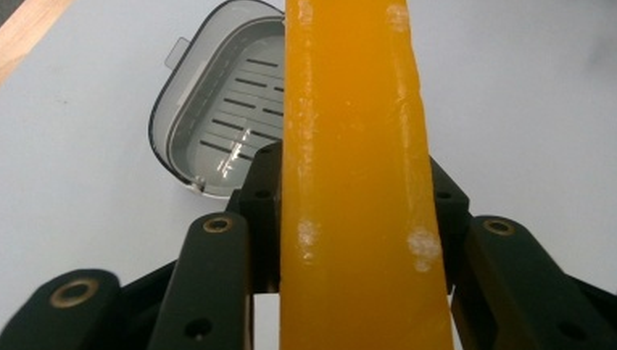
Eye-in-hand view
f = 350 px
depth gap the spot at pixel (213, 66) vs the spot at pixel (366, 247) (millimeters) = 160
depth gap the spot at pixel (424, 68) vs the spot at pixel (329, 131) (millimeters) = 181
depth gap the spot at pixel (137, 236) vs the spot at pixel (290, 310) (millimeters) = 169
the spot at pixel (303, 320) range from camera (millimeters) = 68
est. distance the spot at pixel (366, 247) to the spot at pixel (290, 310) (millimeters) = 20
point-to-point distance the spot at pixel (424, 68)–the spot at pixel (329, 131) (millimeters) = 211
